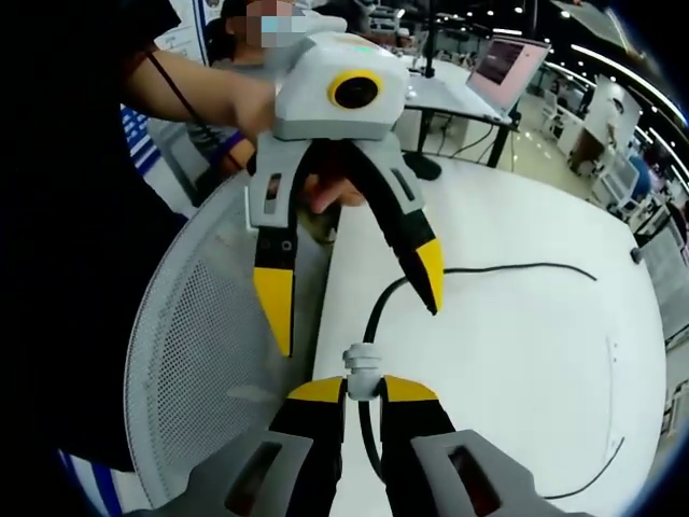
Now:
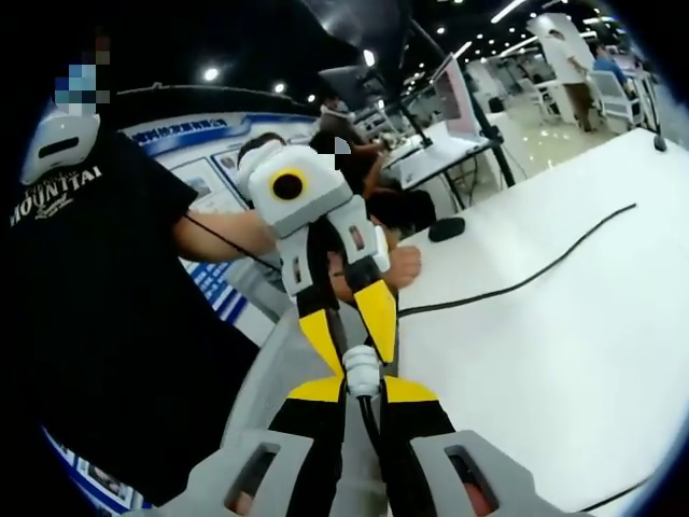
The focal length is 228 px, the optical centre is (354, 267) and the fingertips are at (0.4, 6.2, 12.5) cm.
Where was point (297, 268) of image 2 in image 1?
[274, 188]
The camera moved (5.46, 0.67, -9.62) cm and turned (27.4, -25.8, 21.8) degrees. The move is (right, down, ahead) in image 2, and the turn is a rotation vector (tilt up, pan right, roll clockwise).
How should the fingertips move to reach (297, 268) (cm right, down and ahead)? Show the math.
Same point in image 1: (274, 188)
Lens distortion: small
Corrected for the turn = (274, 188) rotated by (-27.4, 25.8, -21.8) degrees = (379, 314)
Parallax in x = 379 - 297 = 82 px
Pixels from centre = 379 - 354 = 25 px
Depth = (focal length * move right - pixels from centre * move ahead) / parallax = (228 * 5.46 - 25 * (-9.62)) / 82 = (1244.88 - (-240.5)) / 82 = 1485.38 / 82 = 18.1 cm
Right of the camera = (x - centre x) * depth / focal length = (297 - 354) * 18.1 / 228 = -4.5 cm
Down from the camera = (y - centre y) * depth / focal length = (268 - 267) * 18.1 / 228 = 0.1 cm
Offset = (right, down, depth) - fingertips = (-4.5, 0.1, 18.1) - (0.4, 6.2, 12.5) = (-4.9, -6.1, 5.6) cm
Would closing now pinch that exact spot? no
